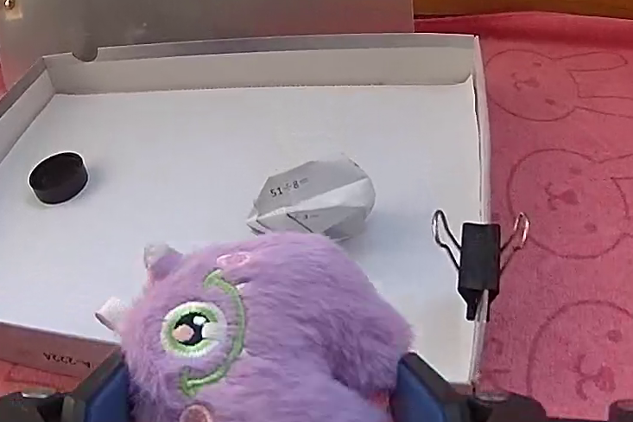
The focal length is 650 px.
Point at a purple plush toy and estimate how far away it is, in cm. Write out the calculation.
Pixel: (264, 360)
Opposite edges: (134, 398), (396, 370)
Size in the image = √((396 - 134)² + (398 - 370)²) = 263 px
Real size ≈ 5.2 cm
Distance from the camera = focal length × real size / size in the image = 650 × 5.2 / 263 = 12.9 cm
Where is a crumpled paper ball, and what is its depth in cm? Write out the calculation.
Pixel: (313, 204)
Opposite edges: (260, 192), (374, 201)
Size in the image = √((374 - 260)² + (201 - 192)²) = 114 px
Real size ≈ 4.9 cm
Distance from the camera = focal length × real size / size in the image = 650 × 4.9 / 114 = 27.9 cm
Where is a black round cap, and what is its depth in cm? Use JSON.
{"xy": [59, 178], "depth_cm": 35.0}
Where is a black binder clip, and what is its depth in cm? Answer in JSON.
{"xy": [480, 256], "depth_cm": 22.8}
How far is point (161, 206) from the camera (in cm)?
33.3
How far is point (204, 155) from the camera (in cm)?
35.9
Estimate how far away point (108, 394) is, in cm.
11.2
